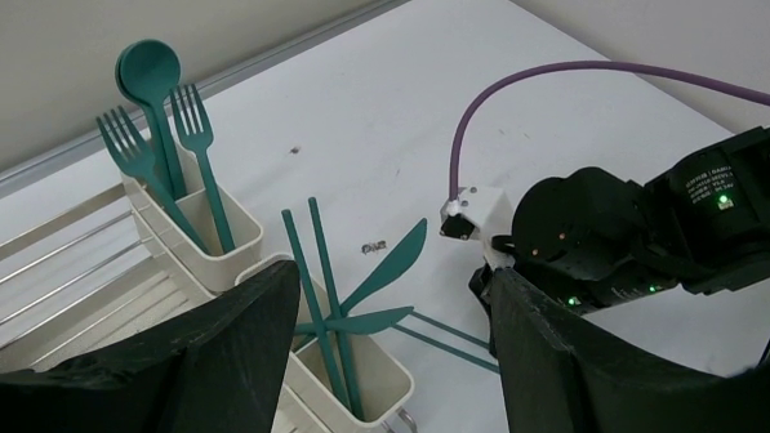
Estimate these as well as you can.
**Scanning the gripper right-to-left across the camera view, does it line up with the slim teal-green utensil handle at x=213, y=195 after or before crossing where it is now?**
after

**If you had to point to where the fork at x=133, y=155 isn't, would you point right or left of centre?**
right

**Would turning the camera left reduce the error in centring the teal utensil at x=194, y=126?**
yes

